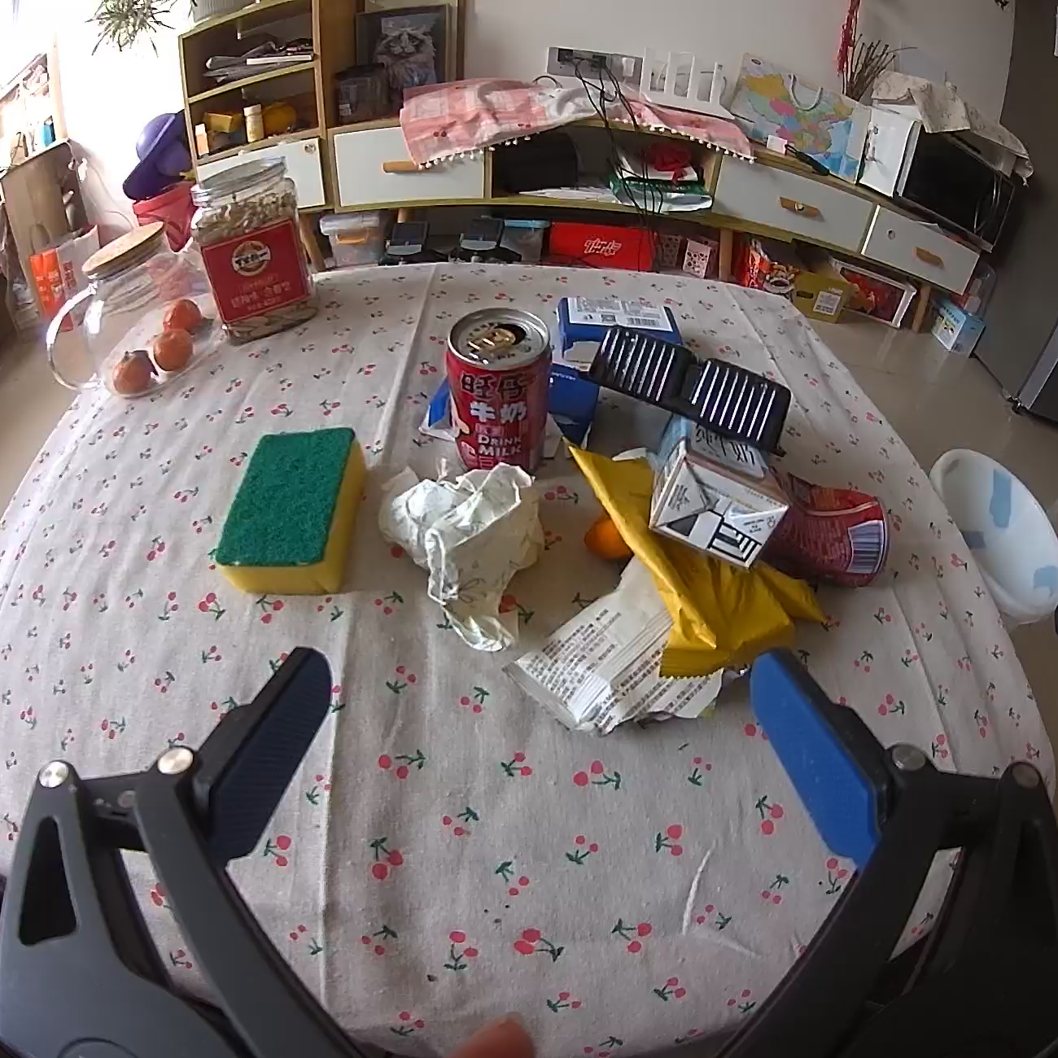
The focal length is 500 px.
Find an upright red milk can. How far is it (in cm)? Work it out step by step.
Location: (500, 387)
Edges: (447, 386), (548, 393)
Size in pixels = √((548 − 447)² + (393 − 386)²) = 101 px
Actual size ≈ 4.9 cm
Depth = focal length × actual size / size in pixels = 500 × 4.9 / 101 = 24.3 cm
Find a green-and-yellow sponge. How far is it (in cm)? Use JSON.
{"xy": [292, 509], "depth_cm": 21.6}
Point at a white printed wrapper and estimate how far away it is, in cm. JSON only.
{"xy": [618, 660], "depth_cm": 19.5}
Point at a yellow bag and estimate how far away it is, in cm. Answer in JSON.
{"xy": [711, 595], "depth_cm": 19.5}
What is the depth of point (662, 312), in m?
0.371
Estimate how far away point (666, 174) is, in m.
0.997
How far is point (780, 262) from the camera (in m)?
1.072
